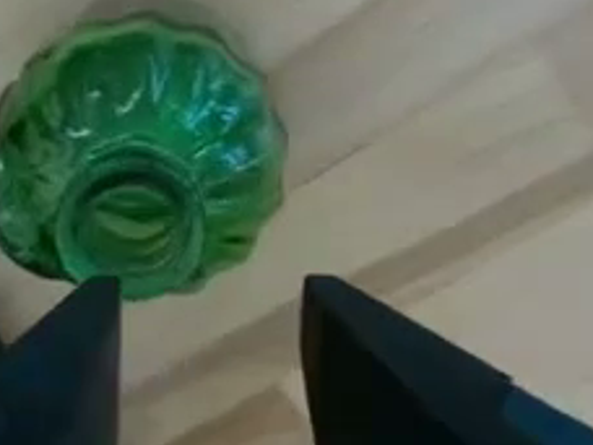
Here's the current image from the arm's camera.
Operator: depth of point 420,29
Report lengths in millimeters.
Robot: Point 420,29 sits about 223 mm away.
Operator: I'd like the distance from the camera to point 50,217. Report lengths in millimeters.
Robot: Depth: 162 mm.
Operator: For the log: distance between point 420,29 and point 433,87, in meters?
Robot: Approximately 0.016 m.
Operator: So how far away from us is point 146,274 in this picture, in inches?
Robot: Maybe 6.4 in.
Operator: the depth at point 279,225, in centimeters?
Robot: It's about 23.9 cm away.
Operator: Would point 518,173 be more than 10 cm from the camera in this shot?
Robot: Yes
